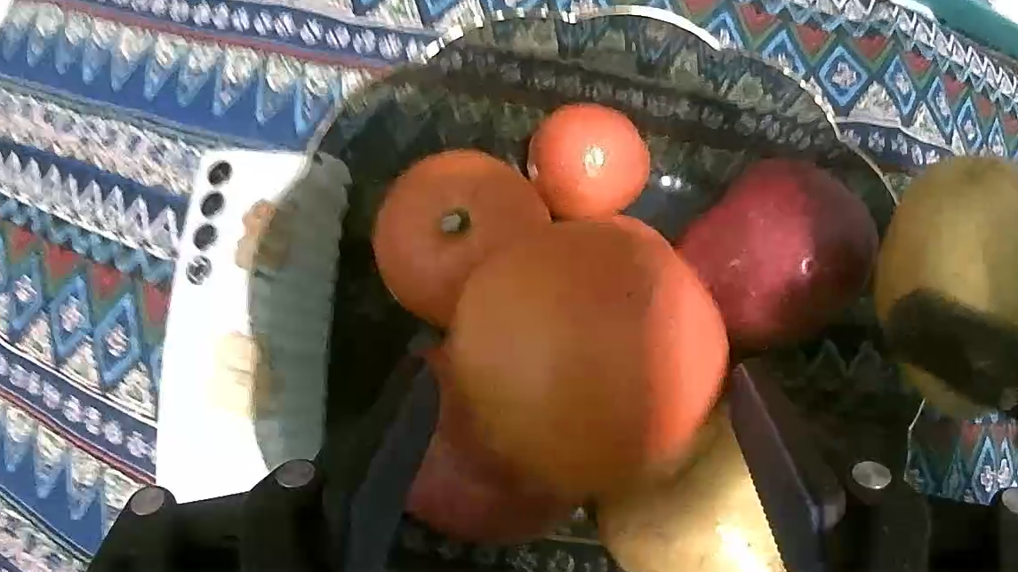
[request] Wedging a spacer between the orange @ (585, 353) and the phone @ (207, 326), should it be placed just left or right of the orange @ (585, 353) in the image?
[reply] left
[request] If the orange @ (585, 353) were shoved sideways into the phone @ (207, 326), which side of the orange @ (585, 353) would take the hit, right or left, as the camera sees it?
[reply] left
